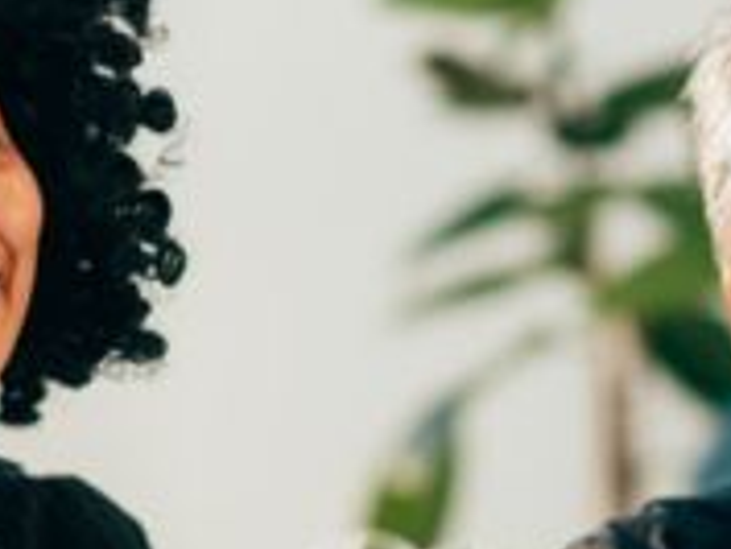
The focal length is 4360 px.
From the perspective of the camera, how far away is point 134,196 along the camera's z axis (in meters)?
2.80

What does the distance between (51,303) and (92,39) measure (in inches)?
7.3

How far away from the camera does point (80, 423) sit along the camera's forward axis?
549cm

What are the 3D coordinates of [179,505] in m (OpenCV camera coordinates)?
(-0.23, 0.29, 5.49)

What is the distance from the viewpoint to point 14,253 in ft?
8.55

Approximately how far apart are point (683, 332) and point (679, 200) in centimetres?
16

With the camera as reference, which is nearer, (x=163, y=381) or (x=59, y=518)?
(x=59, y=518)

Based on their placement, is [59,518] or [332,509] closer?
[59,518]

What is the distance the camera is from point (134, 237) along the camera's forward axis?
2.79 m

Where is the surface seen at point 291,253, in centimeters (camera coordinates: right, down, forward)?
(-9, -3, 547)

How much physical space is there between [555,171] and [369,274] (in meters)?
0.28

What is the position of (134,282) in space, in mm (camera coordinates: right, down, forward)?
(-148, 5, 2807)

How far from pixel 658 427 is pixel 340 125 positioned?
0.55 m

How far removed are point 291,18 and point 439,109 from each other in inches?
8.7

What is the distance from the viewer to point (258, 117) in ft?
17.9

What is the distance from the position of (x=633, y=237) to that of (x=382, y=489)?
637mm

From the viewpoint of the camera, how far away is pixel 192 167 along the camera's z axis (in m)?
5.44

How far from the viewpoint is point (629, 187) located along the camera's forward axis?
4.84 meters

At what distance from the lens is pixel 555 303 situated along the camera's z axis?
5.75m

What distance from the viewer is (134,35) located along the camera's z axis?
281 centimetres
